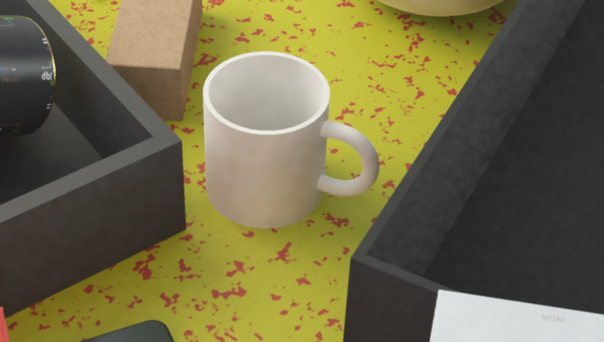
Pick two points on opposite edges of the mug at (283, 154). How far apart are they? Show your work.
Actual span ≈ 10.7 cm
Edge pixels: (240, 55), (309, 213)
Apparent span = √((309 − 240)² + (213 − 55)²) = 172 px
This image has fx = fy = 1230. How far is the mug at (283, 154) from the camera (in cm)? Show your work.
Depth = focal length × actual span ÷ apparent span = 1230 × 10.7 ÷ 172 = 76.5 cm
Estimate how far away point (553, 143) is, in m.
0.821
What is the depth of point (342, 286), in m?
0.730
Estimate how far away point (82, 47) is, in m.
0.763
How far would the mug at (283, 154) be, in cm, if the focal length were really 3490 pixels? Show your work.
Depth = focal length × actual span ÷ apparent span = 3490 × 10.7 ÷ 172 = 217.1 cm
